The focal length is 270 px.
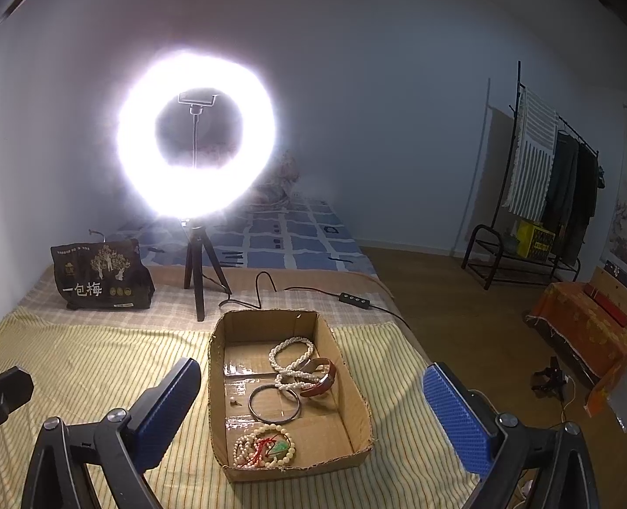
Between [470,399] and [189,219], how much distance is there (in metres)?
0.510

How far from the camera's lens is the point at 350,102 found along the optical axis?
1533mm

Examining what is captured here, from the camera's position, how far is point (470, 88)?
1.516 meters

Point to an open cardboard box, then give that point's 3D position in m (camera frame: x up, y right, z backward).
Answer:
(352, 393), at (-0.175, 0.050, -0.307)

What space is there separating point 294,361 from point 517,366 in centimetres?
113.4

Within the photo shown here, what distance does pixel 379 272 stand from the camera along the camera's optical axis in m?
1.595

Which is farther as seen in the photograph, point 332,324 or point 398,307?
point 398,307

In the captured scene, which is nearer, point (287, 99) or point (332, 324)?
point (332, 324)

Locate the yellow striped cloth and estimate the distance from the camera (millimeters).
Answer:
[89,371], 294 millimeters

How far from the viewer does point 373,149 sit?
1688 mm

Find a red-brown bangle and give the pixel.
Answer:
(323, 382)

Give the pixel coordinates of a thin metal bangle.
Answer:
[275, 404]

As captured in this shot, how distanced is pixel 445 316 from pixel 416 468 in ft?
3.687

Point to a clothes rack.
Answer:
[549,174]

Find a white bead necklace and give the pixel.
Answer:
(293, 362)

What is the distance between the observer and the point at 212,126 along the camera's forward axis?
396mm

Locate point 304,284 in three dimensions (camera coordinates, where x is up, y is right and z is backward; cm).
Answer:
(-7.3, -2.1, -65.4)

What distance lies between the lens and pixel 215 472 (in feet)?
0.712

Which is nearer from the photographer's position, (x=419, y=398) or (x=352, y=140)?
(x=419, y=398)

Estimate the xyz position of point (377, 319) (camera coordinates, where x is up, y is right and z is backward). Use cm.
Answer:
(-13.7, 13.6, -55.0)

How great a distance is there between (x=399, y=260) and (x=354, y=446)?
1.658 m

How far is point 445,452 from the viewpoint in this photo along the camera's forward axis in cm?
26.2

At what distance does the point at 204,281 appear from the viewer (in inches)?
24.02
